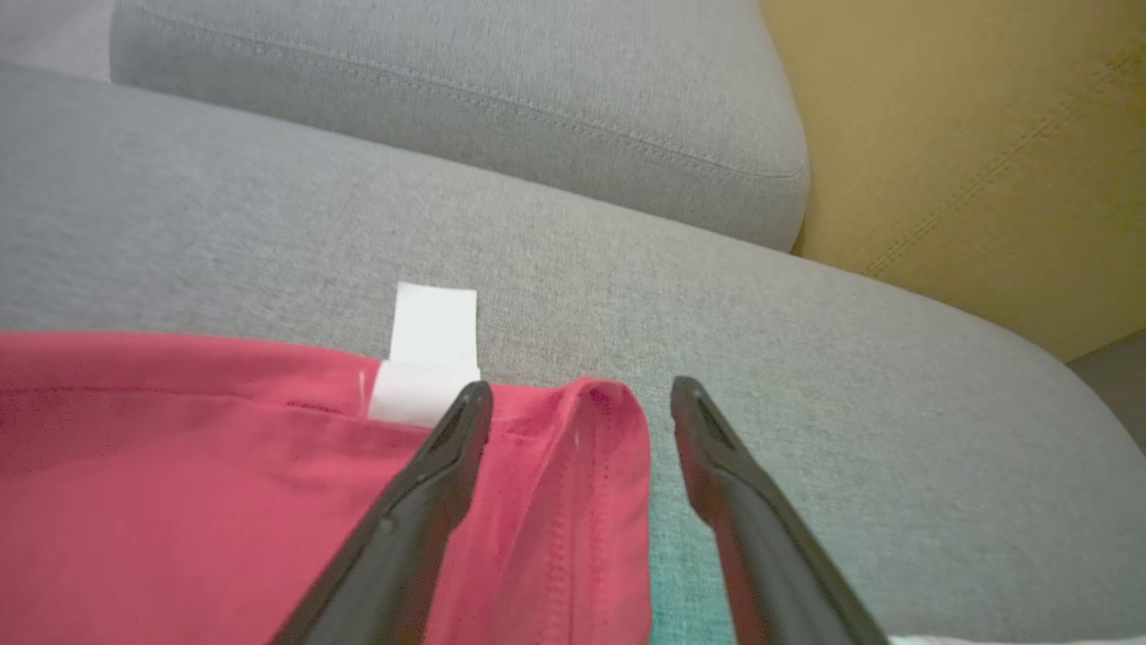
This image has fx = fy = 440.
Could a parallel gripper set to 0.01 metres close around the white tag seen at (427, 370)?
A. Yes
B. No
B
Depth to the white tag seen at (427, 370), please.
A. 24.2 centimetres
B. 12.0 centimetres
B
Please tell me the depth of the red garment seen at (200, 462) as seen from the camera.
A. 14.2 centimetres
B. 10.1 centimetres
B
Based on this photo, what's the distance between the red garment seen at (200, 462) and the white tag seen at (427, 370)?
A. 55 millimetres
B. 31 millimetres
A
